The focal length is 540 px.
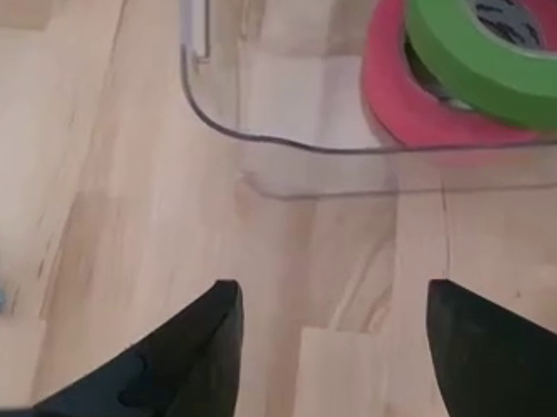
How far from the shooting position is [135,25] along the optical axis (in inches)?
13.70

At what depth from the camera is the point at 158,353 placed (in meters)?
0.073

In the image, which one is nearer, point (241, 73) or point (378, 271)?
point (378, 271)

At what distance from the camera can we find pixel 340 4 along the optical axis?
1.135 feet

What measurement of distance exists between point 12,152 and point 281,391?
0.212 metres

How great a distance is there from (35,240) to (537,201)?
0.946 ft

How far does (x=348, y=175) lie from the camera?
0.976 ft

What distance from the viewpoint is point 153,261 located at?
0.304 metres

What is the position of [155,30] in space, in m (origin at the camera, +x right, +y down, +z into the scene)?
(-0.078, -0.114, 0.346)

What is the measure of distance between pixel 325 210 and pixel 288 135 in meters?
0.051

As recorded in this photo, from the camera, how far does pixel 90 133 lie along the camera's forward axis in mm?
328

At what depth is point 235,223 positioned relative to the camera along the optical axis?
308mm

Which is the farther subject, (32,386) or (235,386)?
(32,386)

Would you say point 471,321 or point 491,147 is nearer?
point 471,321

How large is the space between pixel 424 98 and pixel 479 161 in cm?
4.6

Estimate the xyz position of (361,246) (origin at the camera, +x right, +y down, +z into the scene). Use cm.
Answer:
(4.7, 2.1, 30.1)

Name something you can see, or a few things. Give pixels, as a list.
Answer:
- clear plastic bin (251, 93)
- red-pink tape ring (418, 92)

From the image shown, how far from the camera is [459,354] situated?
9.0 centimetres
